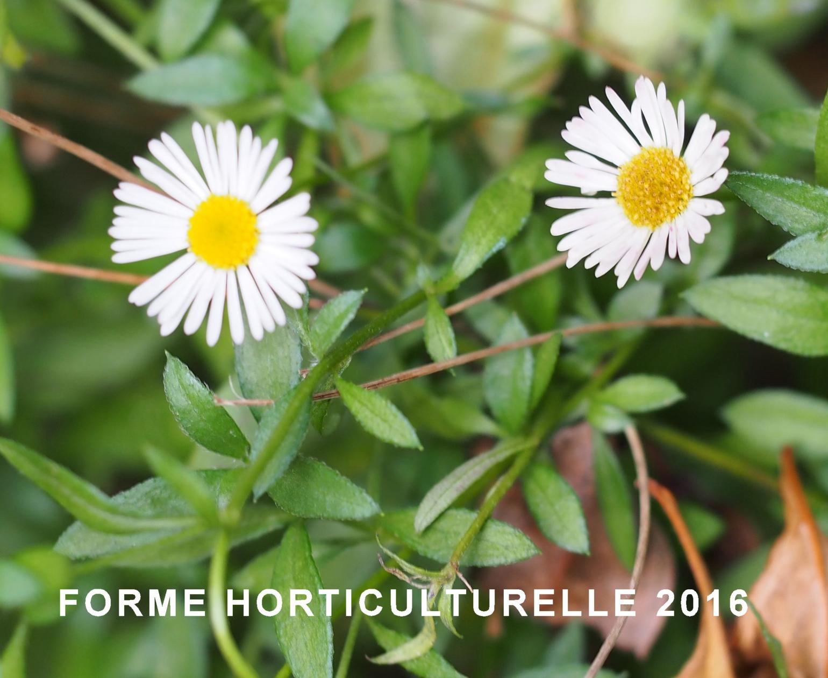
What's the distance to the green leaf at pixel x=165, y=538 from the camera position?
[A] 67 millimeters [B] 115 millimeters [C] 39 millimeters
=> B
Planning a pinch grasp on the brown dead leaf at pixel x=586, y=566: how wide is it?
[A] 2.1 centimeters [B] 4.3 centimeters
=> A
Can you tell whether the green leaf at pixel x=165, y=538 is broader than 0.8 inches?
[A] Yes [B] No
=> B
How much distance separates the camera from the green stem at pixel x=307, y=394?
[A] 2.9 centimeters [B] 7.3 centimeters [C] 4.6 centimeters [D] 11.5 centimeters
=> D
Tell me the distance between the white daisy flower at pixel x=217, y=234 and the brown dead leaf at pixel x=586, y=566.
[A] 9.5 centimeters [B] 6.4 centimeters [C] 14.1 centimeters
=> B
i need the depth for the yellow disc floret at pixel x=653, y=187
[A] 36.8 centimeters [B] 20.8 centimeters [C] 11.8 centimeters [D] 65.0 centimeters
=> C
